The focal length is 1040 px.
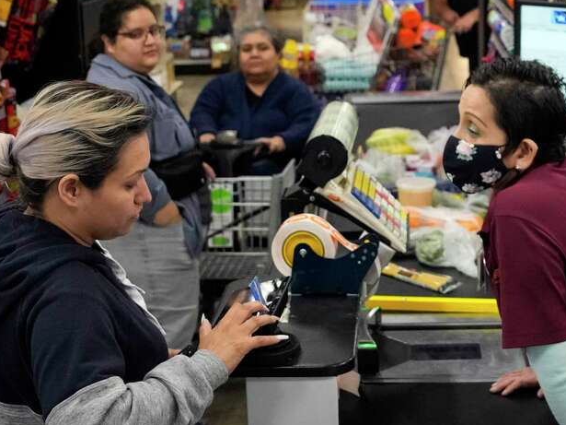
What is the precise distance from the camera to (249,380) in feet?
7.16

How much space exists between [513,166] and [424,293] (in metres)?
1.06

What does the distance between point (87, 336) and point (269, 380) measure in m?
0.60

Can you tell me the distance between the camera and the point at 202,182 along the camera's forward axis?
14.3 ft

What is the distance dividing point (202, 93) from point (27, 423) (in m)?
3.69

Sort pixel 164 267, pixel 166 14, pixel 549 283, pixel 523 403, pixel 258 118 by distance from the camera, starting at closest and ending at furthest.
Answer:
pixel 549 283 < pixel 523 403 < pixel 164 267 < pixel 258 118 < pixel 166 14

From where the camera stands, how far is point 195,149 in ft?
14.3

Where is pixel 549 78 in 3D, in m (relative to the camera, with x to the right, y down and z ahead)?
(0.59, -0.30, 2.31)

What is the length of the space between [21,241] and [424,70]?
5.35 metres

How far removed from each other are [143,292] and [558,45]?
2539mm

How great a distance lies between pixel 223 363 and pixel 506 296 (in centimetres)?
61

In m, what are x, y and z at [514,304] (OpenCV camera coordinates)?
(0.47, 0.19, 2.10)

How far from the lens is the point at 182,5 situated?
1053 centimetres

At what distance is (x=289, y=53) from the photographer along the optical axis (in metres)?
6.47

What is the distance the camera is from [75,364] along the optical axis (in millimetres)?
1651

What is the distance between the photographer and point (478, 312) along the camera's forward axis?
3.16m

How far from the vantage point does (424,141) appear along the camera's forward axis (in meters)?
4.97

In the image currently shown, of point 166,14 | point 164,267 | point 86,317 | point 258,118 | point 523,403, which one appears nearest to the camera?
point 86,317

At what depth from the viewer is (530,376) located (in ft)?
8.62

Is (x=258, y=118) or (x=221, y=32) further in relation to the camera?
(x=221, y=32)

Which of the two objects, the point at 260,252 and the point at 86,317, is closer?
the point at 86,317

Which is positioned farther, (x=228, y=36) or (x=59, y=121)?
(x=228, y=36)

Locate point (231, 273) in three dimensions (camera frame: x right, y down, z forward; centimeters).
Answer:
(-24, 28, 486)
